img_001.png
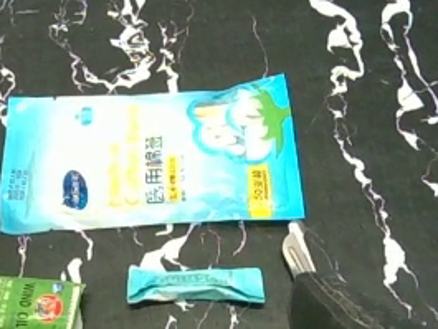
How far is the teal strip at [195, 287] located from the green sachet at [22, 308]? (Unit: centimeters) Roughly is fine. 9
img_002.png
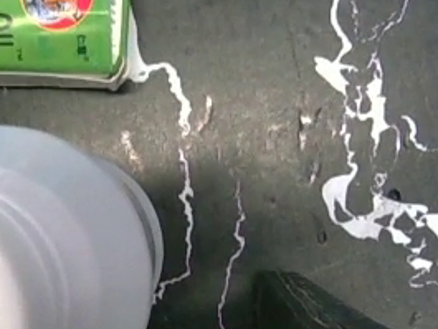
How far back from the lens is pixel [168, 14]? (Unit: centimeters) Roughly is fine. 16
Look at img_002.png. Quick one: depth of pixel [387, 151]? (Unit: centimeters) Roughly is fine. 16
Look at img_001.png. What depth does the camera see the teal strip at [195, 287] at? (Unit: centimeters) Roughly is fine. 35
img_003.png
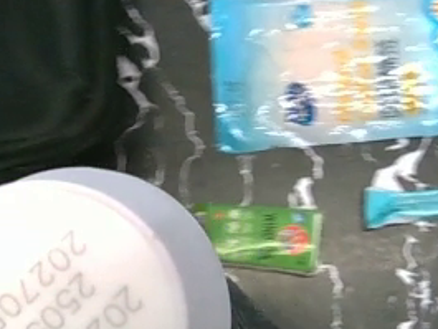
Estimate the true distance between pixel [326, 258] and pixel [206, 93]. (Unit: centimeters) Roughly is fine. 12
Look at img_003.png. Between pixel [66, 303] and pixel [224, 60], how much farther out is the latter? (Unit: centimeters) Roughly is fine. 30
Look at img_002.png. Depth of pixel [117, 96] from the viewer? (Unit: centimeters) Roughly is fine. 16
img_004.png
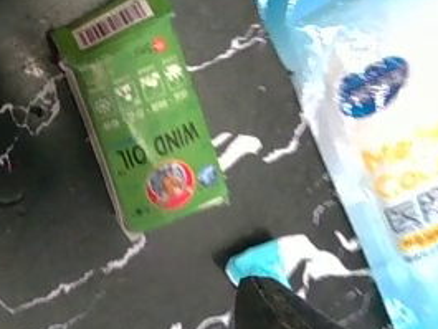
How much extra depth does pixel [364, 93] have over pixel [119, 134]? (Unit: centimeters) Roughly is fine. 4
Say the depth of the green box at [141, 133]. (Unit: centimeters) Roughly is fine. 18
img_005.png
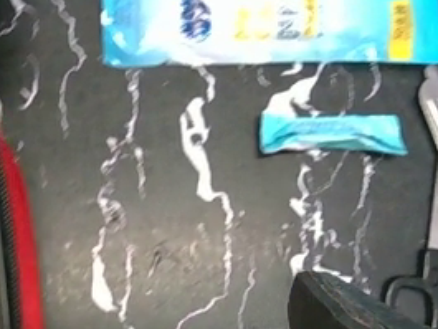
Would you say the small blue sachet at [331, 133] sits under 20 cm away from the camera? No.
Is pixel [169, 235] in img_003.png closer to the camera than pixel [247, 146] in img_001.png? Yes.
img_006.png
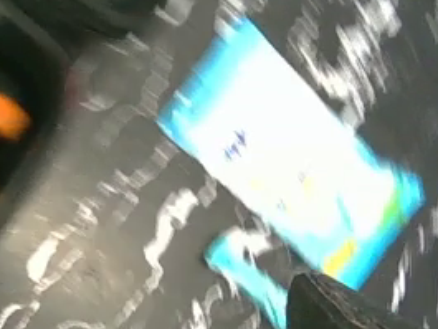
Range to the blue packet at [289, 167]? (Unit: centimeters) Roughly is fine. 43
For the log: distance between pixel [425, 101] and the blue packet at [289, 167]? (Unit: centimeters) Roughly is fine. 13
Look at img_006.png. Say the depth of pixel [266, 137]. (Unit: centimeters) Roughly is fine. 43
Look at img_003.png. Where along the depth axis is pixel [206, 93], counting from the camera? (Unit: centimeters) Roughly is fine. 39
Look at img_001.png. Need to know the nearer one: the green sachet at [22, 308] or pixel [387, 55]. green sachet at [22, 308]
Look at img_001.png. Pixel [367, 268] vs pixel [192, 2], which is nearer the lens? pixel [367, 268]
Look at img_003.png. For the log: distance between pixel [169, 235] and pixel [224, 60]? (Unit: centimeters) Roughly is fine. 30
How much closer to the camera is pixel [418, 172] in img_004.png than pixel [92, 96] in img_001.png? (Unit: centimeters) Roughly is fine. 17
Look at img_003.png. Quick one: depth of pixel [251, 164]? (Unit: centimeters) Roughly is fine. 38
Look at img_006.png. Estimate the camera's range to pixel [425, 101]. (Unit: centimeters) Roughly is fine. 50
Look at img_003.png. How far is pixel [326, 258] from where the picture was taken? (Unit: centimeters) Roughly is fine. 36
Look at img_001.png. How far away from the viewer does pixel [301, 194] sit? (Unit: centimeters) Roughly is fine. 38
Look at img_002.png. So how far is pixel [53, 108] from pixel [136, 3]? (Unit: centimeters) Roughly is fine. 3
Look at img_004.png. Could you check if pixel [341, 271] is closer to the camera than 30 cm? Yes.
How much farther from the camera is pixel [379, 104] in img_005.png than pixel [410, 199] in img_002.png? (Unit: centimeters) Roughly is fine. 20
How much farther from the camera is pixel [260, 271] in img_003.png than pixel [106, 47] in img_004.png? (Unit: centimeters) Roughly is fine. 18
